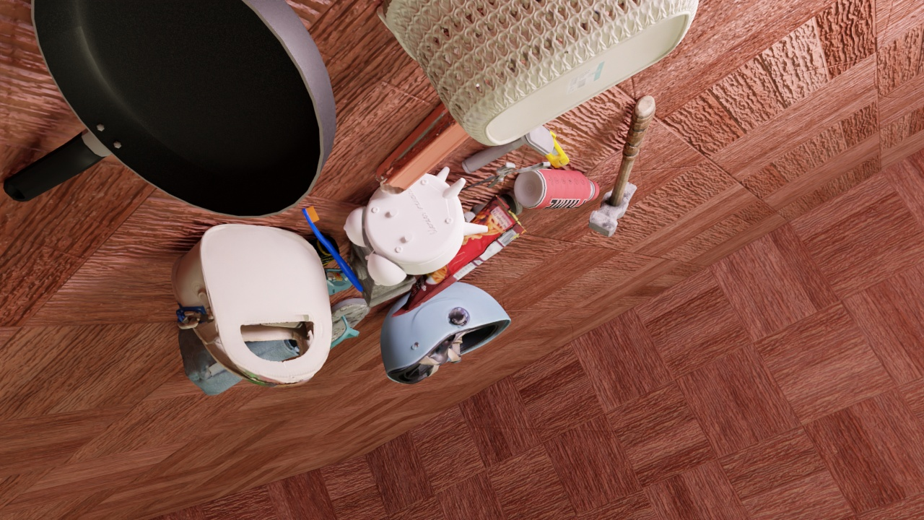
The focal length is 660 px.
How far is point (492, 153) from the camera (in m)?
0.847
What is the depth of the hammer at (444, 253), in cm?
101.3
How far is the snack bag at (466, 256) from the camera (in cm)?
91.5
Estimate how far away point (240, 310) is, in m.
0.766
